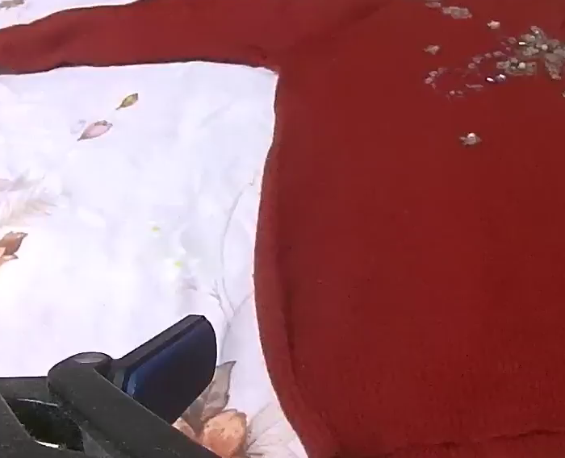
how far away is the point at x=98, y=106 from the camera in this shot
Measure in cm. Spell it out.
Answer: forty-seven centimetres
Which is more close to camera, the point at x=17, y=156 or the point at x=437, y=390?
Answer: the point at x=437, y=390
Say the depth of the point at x=295, y=82. Measure in cm. Spell it out.
Answer: forty-six centimetres
How far does the camera sit from the point at x=290, y=132? Measure in cm. Spell it out.
Answer: forty-one centimetres
What's the range from the camera to the point at x=295, y=68? Measure in cm. Spell it out.
Answer: forty-eight centimetres
